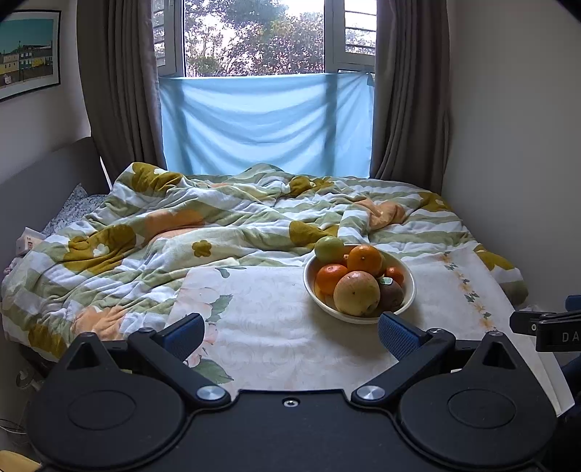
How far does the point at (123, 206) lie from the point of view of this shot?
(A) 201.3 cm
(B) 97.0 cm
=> B
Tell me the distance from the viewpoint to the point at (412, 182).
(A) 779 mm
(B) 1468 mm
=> B
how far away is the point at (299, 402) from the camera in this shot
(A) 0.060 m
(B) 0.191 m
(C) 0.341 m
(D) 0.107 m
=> A
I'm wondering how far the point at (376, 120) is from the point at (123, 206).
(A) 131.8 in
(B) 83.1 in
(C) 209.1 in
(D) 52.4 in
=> D
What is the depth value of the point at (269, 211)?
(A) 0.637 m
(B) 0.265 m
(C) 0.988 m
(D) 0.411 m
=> C
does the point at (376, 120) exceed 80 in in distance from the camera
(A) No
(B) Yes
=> A
